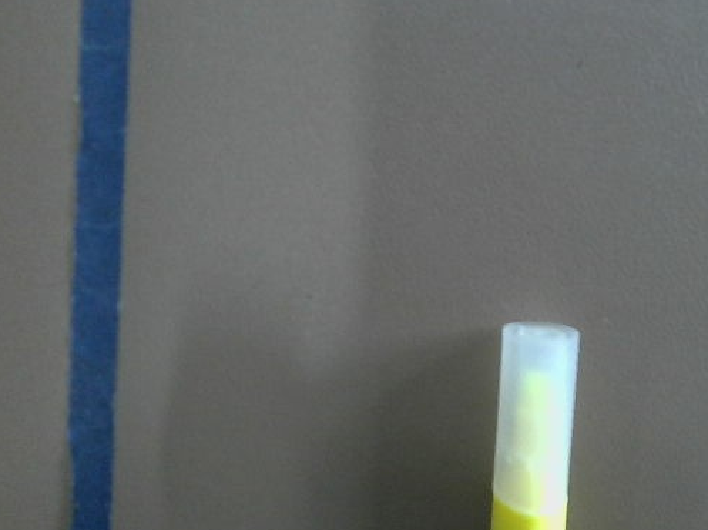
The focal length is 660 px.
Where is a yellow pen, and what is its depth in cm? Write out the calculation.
Location: (539, 365)
Edge pixels: (495, 452), (569, 457)
Size in pixels = sqrt((569 - 495)**2 + (457 - 452)**2) = 74 px
Physical size ~ 1.5 cm
Depth = focal length * physical size / size in pixels = 660 * 1.5 / 74 = 13.4 cm
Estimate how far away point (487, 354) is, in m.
0.142
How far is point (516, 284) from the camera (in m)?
0.141
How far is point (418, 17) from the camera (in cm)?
13.4
